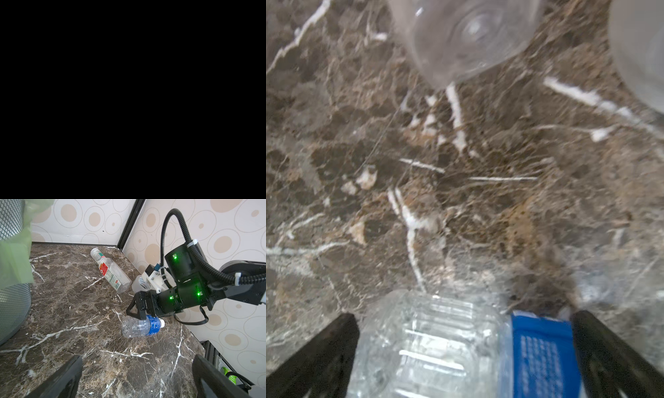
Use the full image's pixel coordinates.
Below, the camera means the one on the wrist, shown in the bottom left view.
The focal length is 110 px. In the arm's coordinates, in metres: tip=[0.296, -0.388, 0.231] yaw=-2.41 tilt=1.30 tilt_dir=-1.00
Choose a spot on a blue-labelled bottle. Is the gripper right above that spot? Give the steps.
Blue-labelled bottle: at (139, 327)
Spot straight below the gripper: (82, 396)
Offset right in the picture ~ 0.095 m
Offset up in the picture ~ 0.140 m
Picture right, in the arm's axes = (cos(yaw), sin(yaw)) = (cos(-2.41), sin(-2.41)) = (-0.744, -0.668)
Picture up, in the arm's axes = (-sin(yaw), cos(yaw)) = (0.668, -0.744)
Move = offset right * picture right + offset up * picture up = 0.095 * (-0.744, -0.668) + 0.140 * (0.668, -0.744) = (0.023, -0.168) m
Target = tip + move = (0.296, -0.388) + (0.023, -0.168) = (0.319, -0.556) m
Distance to move = sqrt(0.023**2 + (-0.168)**2) = 0.170 m
Lined up (within 0.02 m)? 0.170 >= 0.02, so no
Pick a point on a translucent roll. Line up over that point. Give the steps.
Translucent roll: at (139, 283)
Spot straight below the gripper: (82, 396)
Offset right in the picture ~ 0.123 m
Offset up in the picture ~ 0.384 m
Picture right, in the arm's axes = (cos(yaw), sin(yaw)) = (cos(-2.41), sin(-2.41)) = (-0.744, -0.668)
Picture up, in the arm's axes = (-sin(yaw), cos(yaw)) = (0.668, -0.744)
Move = offset right * picture right + offset up * picture up = 0.123 * (-0.744, -0.668) + 0.384 * (0.668, -0.744) = (0.165, -0.368) m
Target = tip + move = (0.296, -0.388) + (0.165, -0.368) = (0.461, -0.756) m
Distance to move = sqrt(0.165**2 + (-0.368)**2) = 0.403 m
Lined up already (within 0.02 m)? 0.403 >= 0.02, so no
